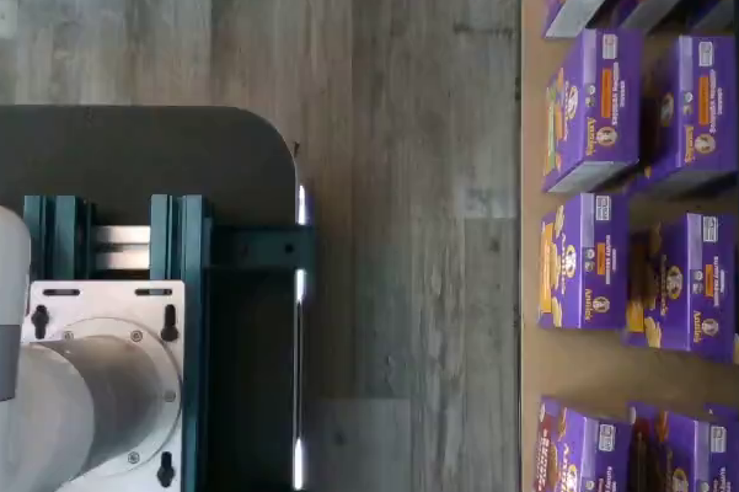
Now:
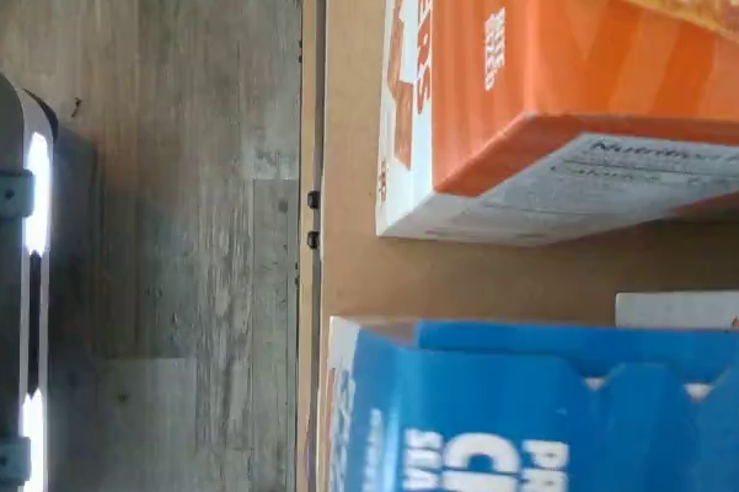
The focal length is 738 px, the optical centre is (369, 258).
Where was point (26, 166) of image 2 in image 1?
[298, 220]
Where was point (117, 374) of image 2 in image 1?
[334, 415]
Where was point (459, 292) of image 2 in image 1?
out of view
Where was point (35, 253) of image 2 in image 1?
[298, 304]
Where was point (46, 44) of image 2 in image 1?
[265, 92]
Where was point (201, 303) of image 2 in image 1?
[414, 344]
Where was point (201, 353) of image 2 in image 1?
[415, 395]
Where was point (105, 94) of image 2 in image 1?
[320, 138]
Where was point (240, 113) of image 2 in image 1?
[451, 153]
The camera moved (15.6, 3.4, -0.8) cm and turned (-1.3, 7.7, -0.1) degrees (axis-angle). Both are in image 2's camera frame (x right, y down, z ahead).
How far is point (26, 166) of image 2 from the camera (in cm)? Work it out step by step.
Match in image 1: (298, 220)
Lens distortion: small
Without the rotation = (298, 220) rotated by (1.3, -7.7, 0.1) degrees = (196, 202)
Disparity in x = 196 - 26 = 170 px
Pixels from centre = 196 - 369 = -173 px
Depth = (focal length * move right - pixels from centre * move ahead) / disparity = (738 * 15.6 - (-173) * (-0.8)) / 170 = (11512.8 - 138.4) / 170 = 11374.4 / 170 = 66.9 cm
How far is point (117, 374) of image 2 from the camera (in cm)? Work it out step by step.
Match in image 1: (334, 415)
Lens distortion: small
Without the rotation = (334, 415) rotated by (1.3, -7.7, 0.1) degrees = (233, 400)
Disparity in x = 233 - 117 = 116 px
Pixels from centre = 233 - 369 = -136 px
Depth = (focal length * move right - pixels from centre * move ahead) / disparity = (738 * 15.6 - (-136) * (-0.8)) / 116 = (11512.8 - 108.8) / 116 = 11404 / 116 = 98.3 cm
